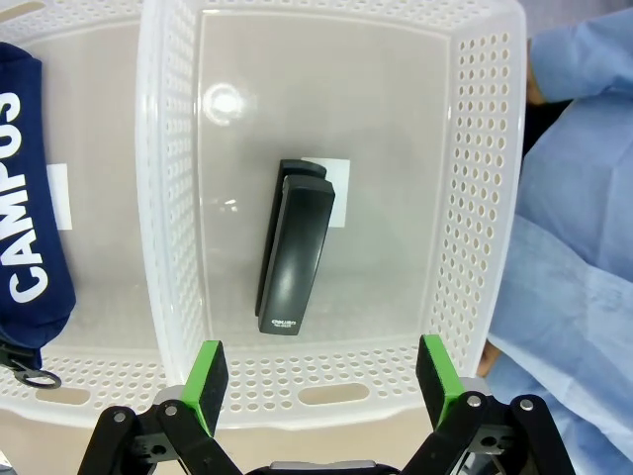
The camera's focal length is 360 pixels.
| the black stapler at 295,259 vs point 113,297 nearer camera | The black stapler at 295,259 |
| nearest to cam (point 361,326|point 231,32) | Point 231,32 |
| distance from point 481,205 to point 361,326 | 13.9 cm |
